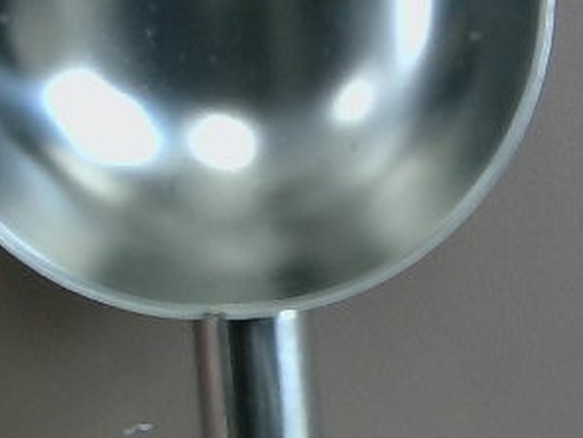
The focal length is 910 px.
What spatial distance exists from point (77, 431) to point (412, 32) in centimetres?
10.6

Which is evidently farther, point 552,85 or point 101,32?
point 552,85

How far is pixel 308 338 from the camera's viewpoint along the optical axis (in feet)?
0.610

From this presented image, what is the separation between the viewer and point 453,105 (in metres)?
0.150

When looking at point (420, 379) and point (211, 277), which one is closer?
point (211, 277)

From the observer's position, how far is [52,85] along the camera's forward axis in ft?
0.479

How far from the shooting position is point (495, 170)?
5.88 inches

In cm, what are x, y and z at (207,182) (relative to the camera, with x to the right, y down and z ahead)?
(-1.4, -0.6, 14.9)

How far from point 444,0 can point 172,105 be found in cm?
4.9

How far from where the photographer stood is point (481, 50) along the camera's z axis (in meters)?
0.149

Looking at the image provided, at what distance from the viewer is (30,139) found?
145 millimetres

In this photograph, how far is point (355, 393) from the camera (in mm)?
191

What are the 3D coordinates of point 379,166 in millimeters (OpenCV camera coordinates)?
(14, -9, 151)

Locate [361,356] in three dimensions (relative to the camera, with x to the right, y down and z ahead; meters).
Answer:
(0.014, 0.028, 0.189)

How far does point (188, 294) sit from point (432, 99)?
0.051 m

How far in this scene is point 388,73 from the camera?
0.497 feet

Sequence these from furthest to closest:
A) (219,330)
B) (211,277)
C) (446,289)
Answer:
(446,289), (219,330), (211,277)

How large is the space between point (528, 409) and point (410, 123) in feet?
0.245

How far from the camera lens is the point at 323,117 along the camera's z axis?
152 mm

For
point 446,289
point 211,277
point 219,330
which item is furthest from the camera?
point 446,289

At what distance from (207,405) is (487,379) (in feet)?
0.188

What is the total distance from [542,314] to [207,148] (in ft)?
0.266

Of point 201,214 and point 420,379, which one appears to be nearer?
point 201,214
